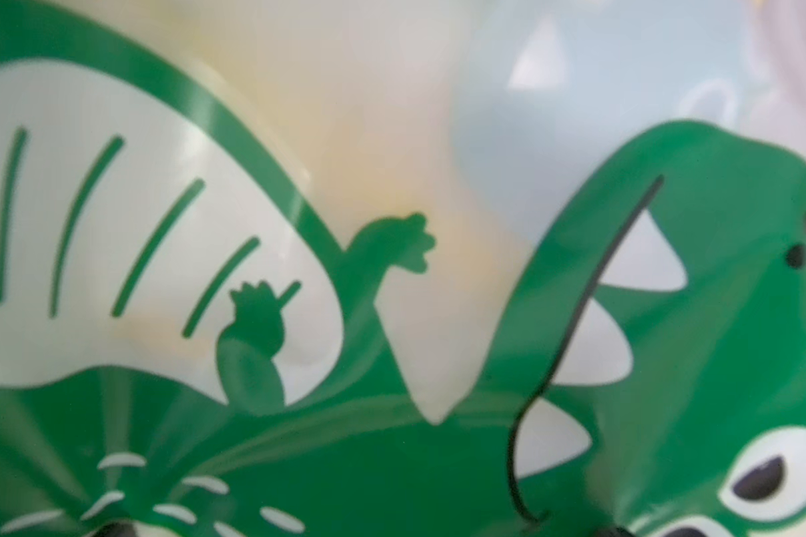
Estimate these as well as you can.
Centering the tool tip on the dinosaur bag at pixel (299, 210) calls for a sideways translation of 15 millimetres left.
Projected onto the approach axis, the distance from the fingertips to the dinosaur bag at pixel (299, 210) comes to 38 millimetres.
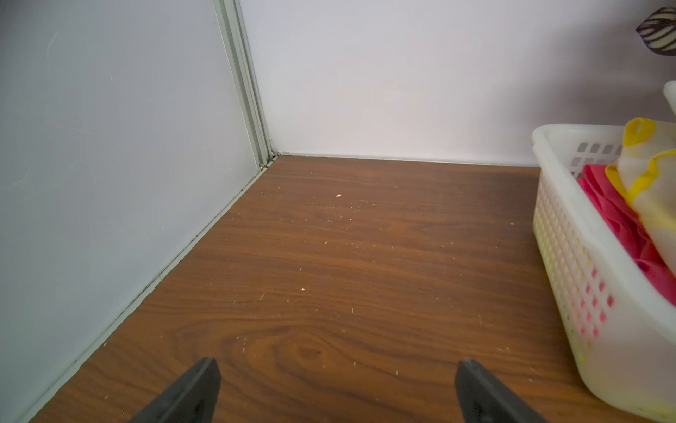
Centering the tool tip on the basket at pixel (618, 318) calls for a sideways translation of 159 millimetres right.
Projected onto the approach axis, the distance from the fingertips to the basket at pixel (618, 318) comes to 36 millimetres.
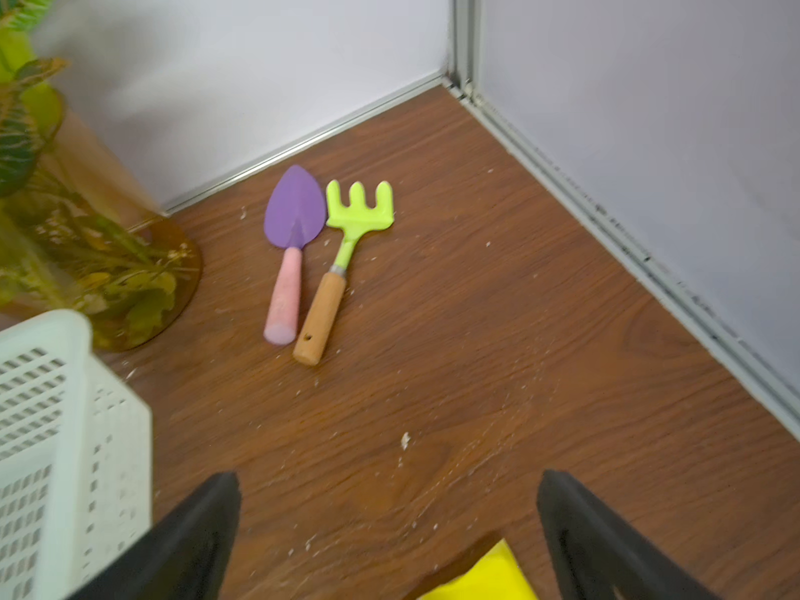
Centering the tool tip on the purple toy trowel at pixel (295, 215) calls for a sideways translation of 92 millimetres left.
Projected onto the approach axis, the distance from the fingertips to the basket at pixel (15, 430) comes to 145 millimetres.
